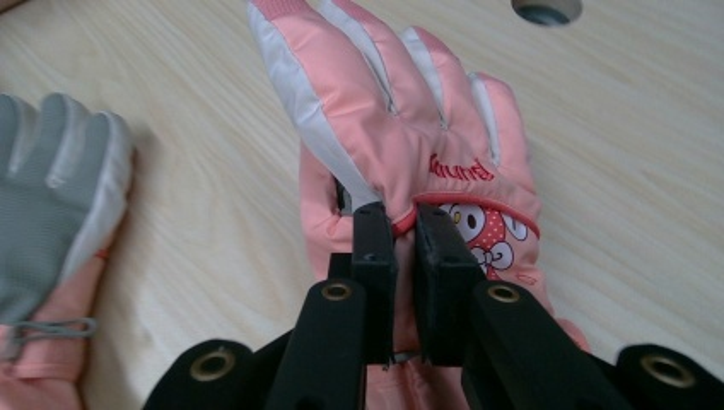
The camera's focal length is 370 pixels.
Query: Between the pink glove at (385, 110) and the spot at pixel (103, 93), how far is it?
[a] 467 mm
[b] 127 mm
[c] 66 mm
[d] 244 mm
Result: [d] 244 mm
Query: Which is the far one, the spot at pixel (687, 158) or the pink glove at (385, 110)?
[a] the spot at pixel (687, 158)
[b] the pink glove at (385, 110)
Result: [a] the spot at pixel (687, 158)
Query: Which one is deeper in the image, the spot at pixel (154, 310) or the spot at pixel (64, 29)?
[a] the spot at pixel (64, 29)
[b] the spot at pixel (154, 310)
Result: [a] the spot at pixel (64, 29)
